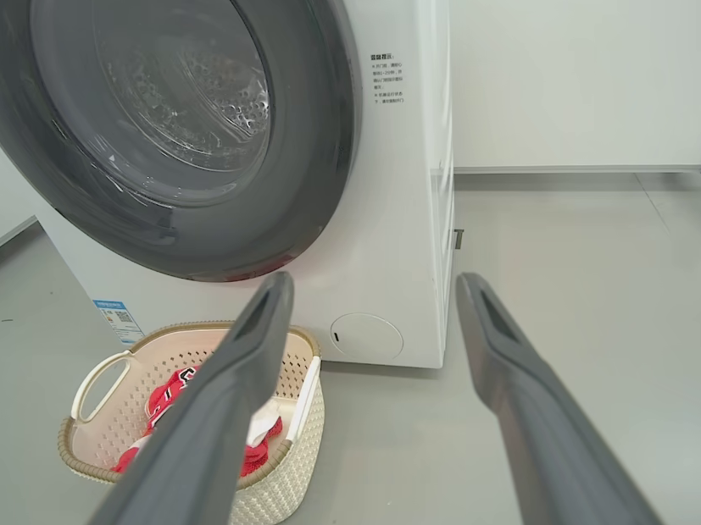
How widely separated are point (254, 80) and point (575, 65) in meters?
0.709

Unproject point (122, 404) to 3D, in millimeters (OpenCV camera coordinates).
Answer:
(-294, 183, 546)

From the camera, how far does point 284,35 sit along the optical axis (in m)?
0.334

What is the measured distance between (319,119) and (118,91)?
0.996 ft

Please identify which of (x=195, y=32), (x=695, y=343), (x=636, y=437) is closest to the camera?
(x=195, y=32)

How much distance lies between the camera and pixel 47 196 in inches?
20.50

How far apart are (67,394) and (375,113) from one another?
0.707 m

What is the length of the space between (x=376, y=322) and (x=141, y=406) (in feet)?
1.107

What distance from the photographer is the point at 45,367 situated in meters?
0.786

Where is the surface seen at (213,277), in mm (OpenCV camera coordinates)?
(-170, 18, 522)

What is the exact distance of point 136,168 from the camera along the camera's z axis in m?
0.537

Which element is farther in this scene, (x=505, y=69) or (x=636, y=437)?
(x=505, y=69)

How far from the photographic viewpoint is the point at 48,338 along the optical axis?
859 millimetres

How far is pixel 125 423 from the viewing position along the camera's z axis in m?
0.545

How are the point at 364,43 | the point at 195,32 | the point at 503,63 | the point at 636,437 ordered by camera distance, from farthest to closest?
the point at 503,63 > the point at 636,437 > the point at 195,32 > the point at 364,43

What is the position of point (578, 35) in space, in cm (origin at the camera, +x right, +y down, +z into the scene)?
(44.4, -44.3, 78.1)

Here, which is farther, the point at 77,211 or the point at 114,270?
the point at 114,270

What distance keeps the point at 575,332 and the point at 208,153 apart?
60.2cm

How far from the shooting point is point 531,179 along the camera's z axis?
1091 millimetres

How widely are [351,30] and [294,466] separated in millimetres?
425

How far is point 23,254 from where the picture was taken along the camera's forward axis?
3.936ft

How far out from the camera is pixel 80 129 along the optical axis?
0.503 metres
